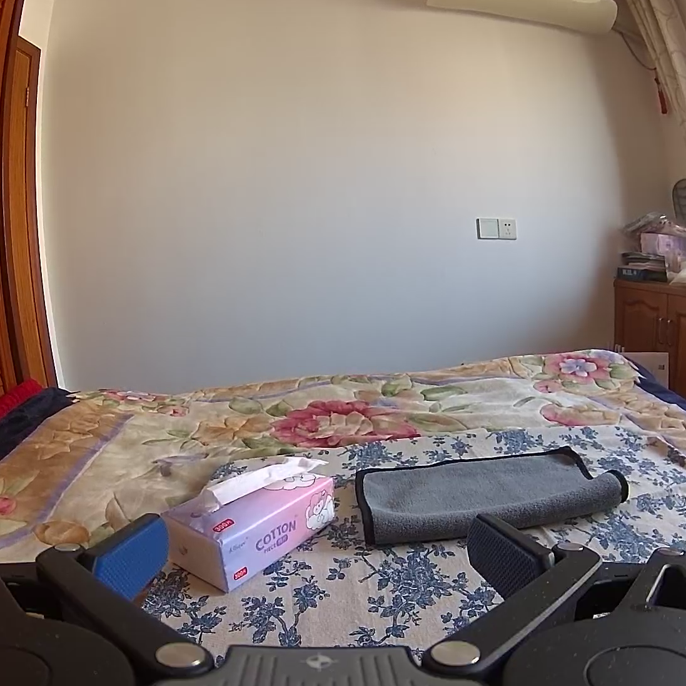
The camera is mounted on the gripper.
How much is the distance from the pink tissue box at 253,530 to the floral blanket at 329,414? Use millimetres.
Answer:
503 mm
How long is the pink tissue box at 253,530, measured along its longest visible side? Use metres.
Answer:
0.153 m
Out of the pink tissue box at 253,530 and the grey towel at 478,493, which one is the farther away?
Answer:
the grey towel
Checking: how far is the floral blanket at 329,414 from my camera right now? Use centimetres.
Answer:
85.0 cm
